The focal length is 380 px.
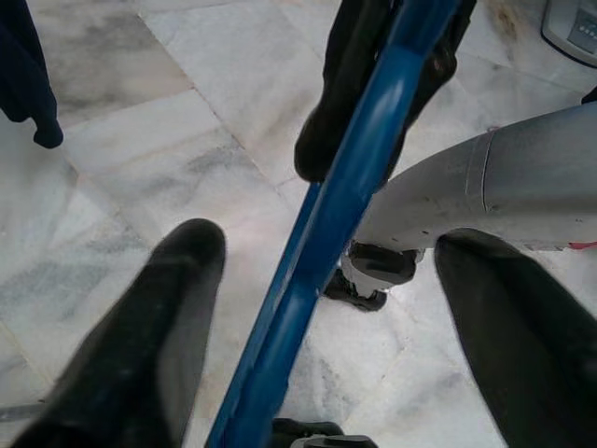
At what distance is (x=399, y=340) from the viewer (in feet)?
2.53

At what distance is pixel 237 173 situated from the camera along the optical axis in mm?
813

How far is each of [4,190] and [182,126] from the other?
1.173ft

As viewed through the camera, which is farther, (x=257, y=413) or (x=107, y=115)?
(x=107, y=115)

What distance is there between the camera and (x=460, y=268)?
0.295 ft

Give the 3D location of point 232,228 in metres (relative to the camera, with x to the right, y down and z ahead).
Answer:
(-0.143, 0.010, 0.775)

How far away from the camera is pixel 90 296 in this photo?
0.69 metres

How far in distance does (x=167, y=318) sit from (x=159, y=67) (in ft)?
3.05

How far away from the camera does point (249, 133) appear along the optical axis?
84.8 centimetres

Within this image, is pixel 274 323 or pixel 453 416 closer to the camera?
pixel 274 323

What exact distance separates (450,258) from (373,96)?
46 mm

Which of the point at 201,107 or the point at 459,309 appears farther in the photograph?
the point at 201,107

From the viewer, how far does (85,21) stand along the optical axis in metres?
0.86

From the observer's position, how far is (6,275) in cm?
67.6

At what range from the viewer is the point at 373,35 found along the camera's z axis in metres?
0.12

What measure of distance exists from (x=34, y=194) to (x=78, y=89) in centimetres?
25.1

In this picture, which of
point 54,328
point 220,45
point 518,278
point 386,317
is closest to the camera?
point 518,278

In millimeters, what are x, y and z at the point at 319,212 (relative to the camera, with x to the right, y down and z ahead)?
(3, -2, 78)

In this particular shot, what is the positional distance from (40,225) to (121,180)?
16.6 cm

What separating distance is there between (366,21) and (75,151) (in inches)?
31.86

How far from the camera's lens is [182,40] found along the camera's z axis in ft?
2.93

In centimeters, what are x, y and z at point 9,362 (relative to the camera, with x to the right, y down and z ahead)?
(-49.6, 23.6, 63.8)

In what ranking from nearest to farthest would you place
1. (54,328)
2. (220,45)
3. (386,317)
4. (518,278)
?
1. (518,278)
2. (54,328)
3. (386,317)
4. (220,45)
